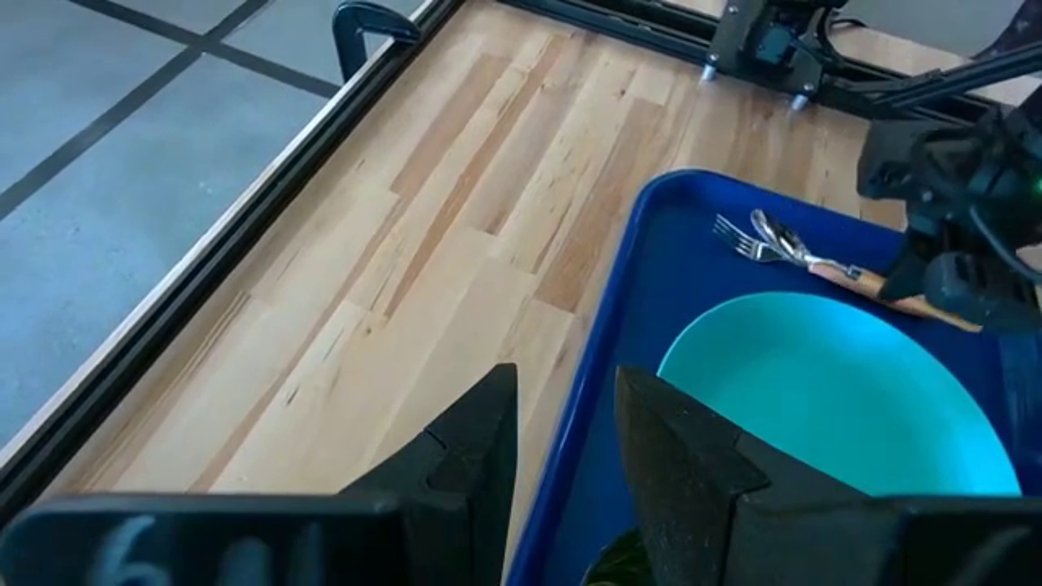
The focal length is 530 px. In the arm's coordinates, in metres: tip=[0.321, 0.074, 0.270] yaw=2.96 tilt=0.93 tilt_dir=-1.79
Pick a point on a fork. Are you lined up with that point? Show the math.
Fork: pixel (754, 249)
Spot straight below the gripper: (517, 561)
Offset right in the picture ≈ 0.214 m
Offset up in the picture ≈ 0.259 m
Picture right, in the arm's axes = (cos(yaw), sin(yaw)) = (cos(2.96), sin(2.96)) = (-0.984, 0.181)
Picture up, in the arm's axes = (-sin(yaw), cos(yaw)) = (-0.181, -0.984)
Move = offset right × picture right + offset up × picture up = 0.214 × (-0.984, 0.181) + 0.259 × (-0.181, -0.984) = (-0.257, -0.216) m
Target = tip + move = (0.321, 0.074) + (-0.257, -0.216) = (0.064, -0.142) m
Distance to move = √((-0.257)² + (-0.216)²) = 0.336 m
Lined up (within 0.02 m)? 0.336 ≥ 0.02, so no
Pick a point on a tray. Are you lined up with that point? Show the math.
Tray: pixel (678, 274)
Spot straight below the gripper: (517, 561)
Offset right in the picture ≈ 0.139 m
Offset up in the picture ≈ 0.232 m
Picture right, in the arm's axes = (cos(yaw), sin(yaw)) = (cos(2.96), sin(2.96)) = (-0.984, 0.181)
Picture up, in the arm's axes = (-sin(yaw), cos(yaw)) = (-0.181, -0.984)
Move = offset right × picture right + offset up × picture up = 0.139 × (-0.984, 0.181) + 0.232 × (-0.181, -0.984) = (-0.179, -0.203) m
Target = tip + move = (0.321, 0.074) + (-0.179, -0.203) = (0.142, -0.129) m
Distance to move = √((-0.179)² + (-0.203)²) = 0.271 m
Lined up (within 0.02 m)? 0.271 ≥ 0.02, so no
